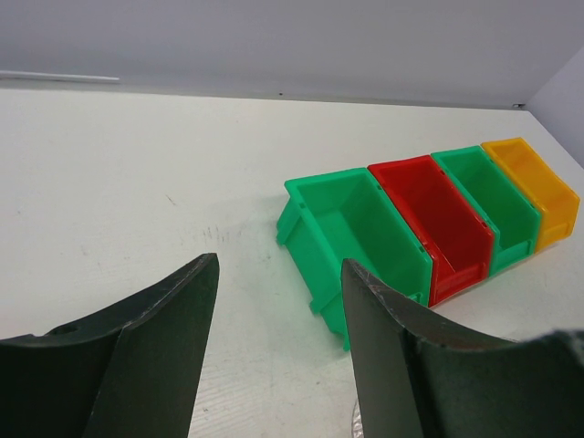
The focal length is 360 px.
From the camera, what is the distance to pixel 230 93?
1.951 feet

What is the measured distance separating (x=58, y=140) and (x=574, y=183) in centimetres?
94.4

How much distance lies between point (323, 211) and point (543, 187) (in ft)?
1.319

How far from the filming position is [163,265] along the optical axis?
376mm

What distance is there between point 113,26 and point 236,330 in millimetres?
418

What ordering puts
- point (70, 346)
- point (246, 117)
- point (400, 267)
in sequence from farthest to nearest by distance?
point (246, 117) → point (400, 267) → point (70, 346)

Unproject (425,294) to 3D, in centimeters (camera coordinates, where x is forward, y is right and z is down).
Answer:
(40.1, 15.2, 8.0)

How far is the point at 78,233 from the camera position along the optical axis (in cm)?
36.6

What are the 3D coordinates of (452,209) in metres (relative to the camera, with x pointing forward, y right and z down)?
(0.483, 0.219, -0.018)

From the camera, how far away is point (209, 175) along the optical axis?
18.14 inches

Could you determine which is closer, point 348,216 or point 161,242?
point 161,242

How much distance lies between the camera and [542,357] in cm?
3.5

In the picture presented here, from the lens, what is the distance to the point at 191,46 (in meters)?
0.521

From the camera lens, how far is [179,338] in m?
0.102

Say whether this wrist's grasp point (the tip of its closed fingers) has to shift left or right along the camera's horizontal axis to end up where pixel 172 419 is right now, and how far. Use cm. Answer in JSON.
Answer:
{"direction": "left", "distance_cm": 2.7}

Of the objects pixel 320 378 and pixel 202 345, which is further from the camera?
pixel 320 378

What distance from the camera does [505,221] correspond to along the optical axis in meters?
0.542

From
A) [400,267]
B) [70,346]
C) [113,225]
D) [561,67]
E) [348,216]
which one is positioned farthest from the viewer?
[561,67]

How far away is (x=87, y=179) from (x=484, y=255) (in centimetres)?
49.0

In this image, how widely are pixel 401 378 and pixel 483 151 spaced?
1.898ft

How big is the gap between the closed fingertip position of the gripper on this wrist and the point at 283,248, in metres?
0.285

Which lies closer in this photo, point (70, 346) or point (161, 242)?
point (70, 346)

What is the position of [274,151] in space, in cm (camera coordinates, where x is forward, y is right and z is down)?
(52.2, -2.3, -10.3)

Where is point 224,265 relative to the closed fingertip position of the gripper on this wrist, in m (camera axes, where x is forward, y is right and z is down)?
(0.248, -0.067, 0.030)

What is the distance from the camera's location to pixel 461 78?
0.775 m

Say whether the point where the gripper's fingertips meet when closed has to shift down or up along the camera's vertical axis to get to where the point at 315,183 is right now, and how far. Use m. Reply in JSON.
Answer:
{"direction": "up", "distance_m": 0.061}

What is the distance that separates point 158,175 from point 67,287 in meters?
0.164
